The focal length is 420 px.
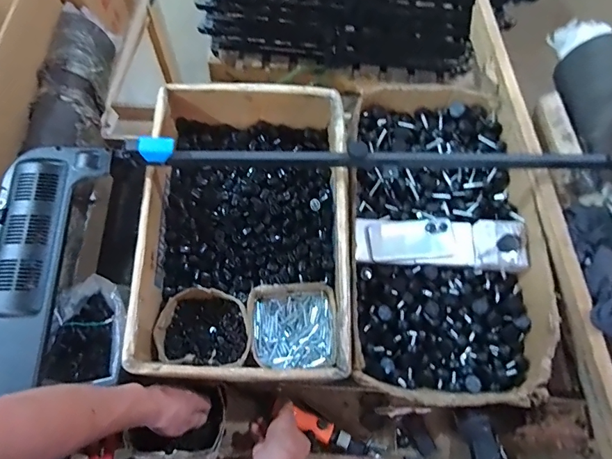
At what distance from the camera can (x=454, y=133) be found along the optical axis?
90.3 centimetres

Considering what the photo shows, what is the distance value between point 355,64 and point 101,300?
1414 mm

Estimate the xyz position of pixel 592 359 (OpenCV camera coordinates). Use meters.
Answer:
(0.424, 0.193, 0.664)

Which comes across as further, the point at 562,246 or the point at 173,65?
the point at 173,65

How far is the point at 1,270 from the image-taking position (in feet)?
1.916

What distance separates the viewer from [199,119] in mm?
863

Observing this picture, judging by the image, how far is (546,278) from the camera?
73.9cm

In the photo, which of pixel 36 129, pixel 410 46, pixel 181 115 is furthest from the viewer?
pixel 410 46

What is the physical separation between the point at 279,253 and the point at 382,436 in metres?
0.390

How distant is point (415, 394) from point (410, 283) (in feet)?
0.668

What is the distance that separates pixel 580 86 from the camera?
2.865 feet

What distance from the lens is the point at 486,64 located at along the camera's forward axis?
89.1cm

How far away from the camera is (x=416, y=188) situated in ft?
2.841

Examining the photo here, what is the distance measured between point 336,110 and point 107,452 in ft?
2.388

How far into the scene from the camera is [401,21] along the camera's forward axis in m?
1.625

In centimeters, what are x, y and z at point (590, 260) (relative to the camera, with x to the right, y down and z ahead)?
(45.4, 5.0, 71.5)

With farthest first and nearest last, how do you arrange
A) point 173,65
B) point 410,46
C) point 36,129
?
point 410,46
point 173,65
point 36,129

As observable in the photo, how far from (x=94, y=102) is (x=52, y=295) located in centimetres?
39.0

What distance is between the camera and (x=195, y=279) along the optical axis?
0.795 metres

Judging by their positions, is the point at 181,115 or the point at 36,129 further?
the point at 181,115

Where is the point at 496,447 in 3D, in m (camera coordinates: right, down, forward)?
(0.331, 0.380, 0.766)

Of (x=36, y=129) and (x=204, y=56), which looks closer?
(x=36, y=129)

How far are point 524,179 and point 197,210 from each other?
615 millimetres
